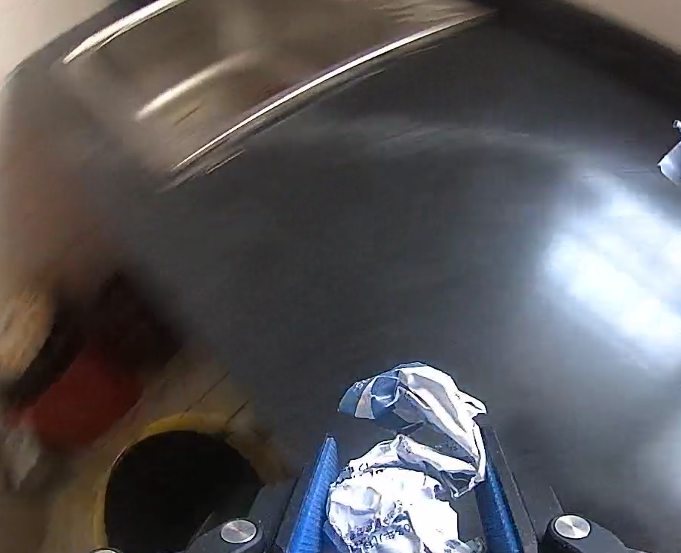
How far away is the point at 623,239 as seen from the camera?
0.850 feet

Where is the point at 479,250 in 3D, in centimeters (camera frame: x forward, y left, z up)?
(26.5, -8.2, 1.6)

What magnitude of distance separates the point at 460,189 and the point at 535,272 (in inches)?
3.09

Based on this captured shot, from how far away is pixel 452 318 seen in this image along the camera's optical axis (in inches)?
9.49

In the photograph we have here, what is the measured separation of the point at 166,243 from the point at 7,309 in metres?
0.848

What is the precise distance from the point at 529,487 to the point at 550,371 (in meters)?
0.150

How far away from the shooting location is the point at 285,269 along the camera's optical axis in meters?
0.273

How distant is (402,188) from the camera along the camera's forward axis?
0.989 ft

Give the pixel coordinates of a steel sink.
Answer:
[249, 41]

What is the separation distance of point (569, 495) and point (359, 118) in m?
0.303

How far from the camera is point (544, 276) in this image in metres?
0.249

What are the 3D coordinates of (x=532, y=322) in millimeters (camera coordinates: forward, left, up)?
(234, -105, -24)

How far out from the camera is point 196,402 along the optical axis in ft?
3.408

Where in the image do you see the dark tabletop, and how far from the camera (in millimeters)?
(398, 235), 278 millimeters

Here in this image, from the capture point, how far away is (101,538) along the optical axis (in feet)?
1.380

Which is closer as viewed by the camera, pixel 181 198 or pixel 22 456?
pixel 181 198

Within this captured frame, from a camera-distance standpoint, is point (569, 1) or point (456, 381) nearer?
point (456, 381)

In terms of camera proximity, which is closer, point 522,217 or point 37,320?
point 522,217

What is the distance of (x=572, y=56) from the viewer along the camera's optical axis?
1.318 feet
